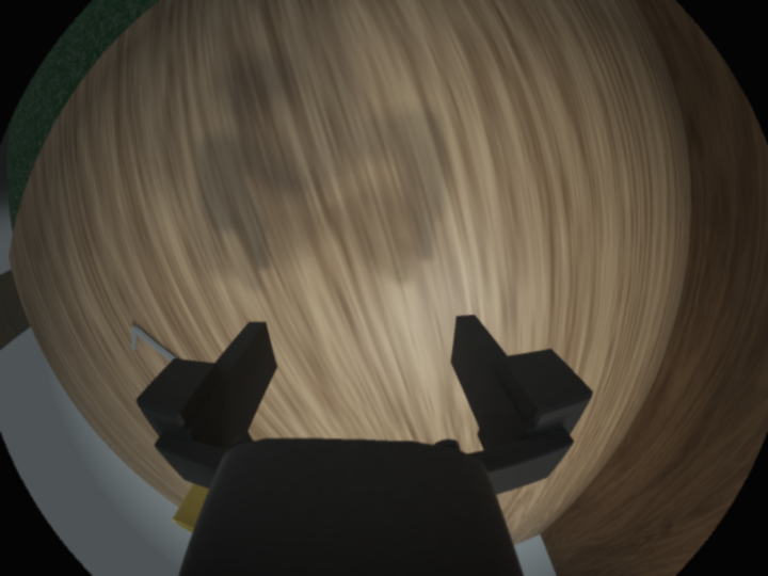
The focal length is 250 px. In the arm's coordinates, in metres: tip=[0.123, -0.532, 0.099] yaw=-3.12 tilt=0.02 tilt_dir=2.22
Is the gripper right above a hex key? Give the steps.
Hex key: pixel (149, 340)
Spot straight below the gripper: (362, 299)
Offset right in the image ≈ -0.183 m
Offset up in the image ≈ -0.030 m
Image right, in the arm's axes = (cos(yaw), sin(yaw)) = (cos(-3.12), sin(-3.12)) = (-1.000, -0.022)
Image up, in the arm's axes = (-sin(yaw), cos(yaw)) = (0.022, -1.000)
Move = offset right * image right + offset up * image up = -0.183 * (-1.000, -0.022) + (-0.030) * (0.022, -1.000) = (0.182, 0.034) m
Goal = tip + move = (0.123, -0.532) + (0.182, 0.034) = (0.305, -0.498) m
Distance to move = sqrt(0.182^2 + 0.034^2) = 0.185 m
Lined up (within 0.02 m)? 0.185 >= 0.02, so no
